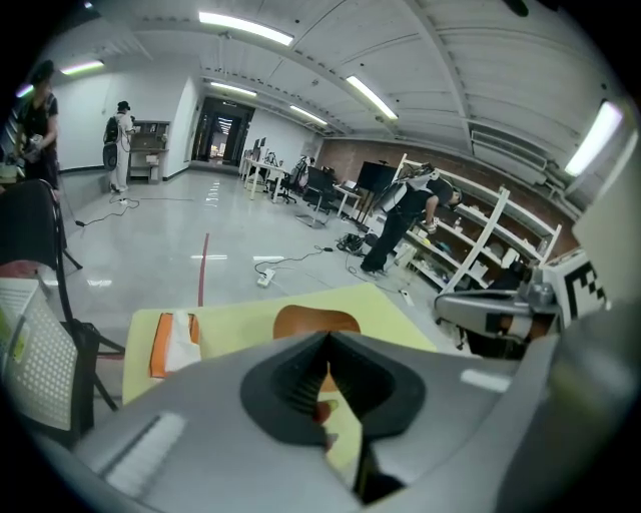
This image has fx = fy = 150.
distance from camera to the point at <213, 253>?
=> Approx. 1.14 meters.
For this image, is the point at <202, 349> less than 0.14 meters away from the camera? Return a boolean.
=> False
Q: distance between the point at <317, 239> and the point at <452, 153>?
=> Approx. 3.33 meters.
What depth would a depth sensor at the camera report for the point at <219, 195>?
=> Approx. 2.35 meters.
